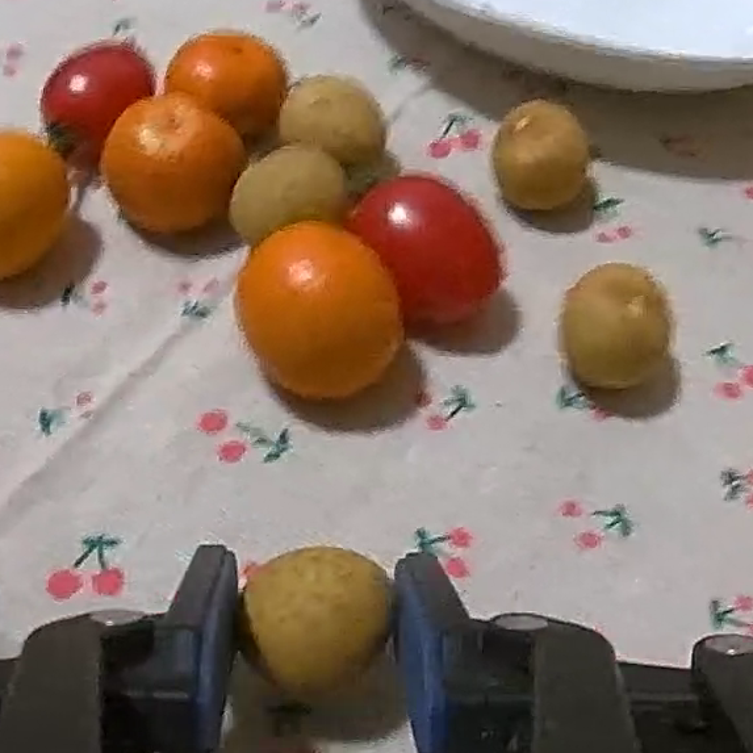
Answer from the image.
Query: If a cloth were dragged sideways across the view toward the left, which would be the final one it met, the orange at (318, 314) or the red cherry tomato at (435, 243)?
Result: the orange
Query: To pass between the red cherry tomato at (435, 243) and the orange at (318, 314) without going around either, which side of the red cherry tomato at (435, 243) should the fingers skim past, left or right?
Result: left
